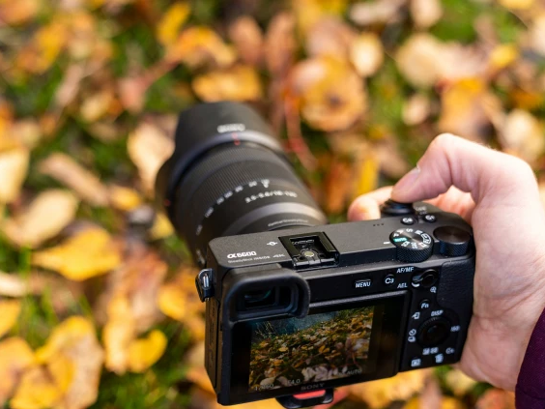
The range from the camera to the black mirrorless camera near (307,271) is 53.0 cm.
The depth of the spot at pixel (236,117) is 65.8 cm.
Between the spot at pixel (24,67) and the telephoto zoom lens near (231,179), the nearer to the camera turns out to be the telephoto zoom lens near (231,179).
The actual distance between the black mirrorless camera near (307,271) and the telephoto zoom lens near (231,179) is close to 10.6 cm.
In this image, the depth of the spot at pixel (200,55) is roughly 84.3 cm.
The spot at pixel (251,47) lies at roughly 83.9 cm from the camera.
